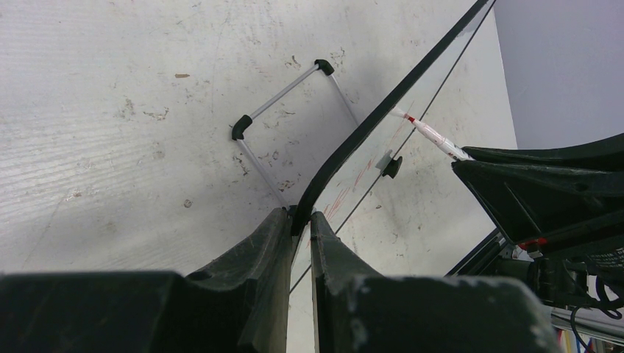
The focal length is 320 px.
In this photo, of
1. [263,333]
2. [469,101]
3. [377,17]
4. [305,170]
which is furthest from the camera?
[469,101]

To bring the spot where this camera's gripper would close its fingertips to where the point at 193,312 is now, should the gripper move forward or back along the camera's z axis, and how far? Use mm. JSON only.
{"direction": "back", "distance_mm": 109}

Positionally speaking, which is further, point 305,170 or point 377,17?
point 377,17

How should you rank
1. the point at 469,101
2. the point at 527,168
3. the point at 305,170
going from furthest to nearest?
the point at 469,101, the point at 305,170, the point at 527,168

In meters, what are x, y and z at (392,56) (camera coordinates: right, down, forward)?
(0.119, -0.178, 0.456)

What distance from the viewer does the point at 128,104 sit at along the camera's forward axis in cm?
24.5

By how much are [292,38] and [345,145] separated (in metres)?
0.26

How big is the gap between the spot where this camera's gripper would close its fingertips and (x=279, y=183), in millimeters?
178

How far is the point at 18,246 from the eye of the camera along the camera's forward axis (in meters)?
0.20

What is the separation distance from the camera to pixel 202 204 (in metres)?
0.28

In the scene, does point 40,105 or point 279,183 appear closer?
point 40,105

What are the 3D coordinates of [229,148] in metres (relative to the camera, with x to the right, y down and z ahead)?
(-0.074, -0.029, 0.295)

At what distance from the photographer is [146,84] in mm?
253

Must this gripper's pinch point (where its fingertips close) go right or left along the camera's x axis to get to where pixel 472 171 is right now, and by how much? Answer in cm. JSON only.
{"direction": "right", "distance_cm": 13.4}

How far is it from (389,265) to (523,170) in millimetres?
232

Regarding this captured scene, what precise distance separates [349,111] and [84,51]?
0.27 m

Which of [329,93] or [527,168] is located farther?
[329,93]

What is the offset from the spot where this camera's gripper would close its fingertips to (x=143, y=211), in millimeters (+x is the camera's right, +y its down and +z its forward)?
(-125, 7, 97)

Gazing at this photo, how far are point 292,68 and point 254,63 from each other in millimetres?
46

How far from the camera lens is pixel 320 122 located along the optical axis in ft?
1.20

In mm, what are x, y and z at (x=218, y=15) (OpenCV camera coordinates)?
(-86, -154, 295)

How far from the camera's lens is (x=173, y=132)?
26.4 cm

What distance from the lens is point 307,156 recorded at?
13.77 inches

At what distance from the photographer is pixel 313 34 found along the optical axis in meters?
0.36

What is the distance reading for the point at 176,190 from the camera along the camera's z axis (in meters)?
0.26

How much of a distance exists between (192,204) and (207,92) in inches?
3.97

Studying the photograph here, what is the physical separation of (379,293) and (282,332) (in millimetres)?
93
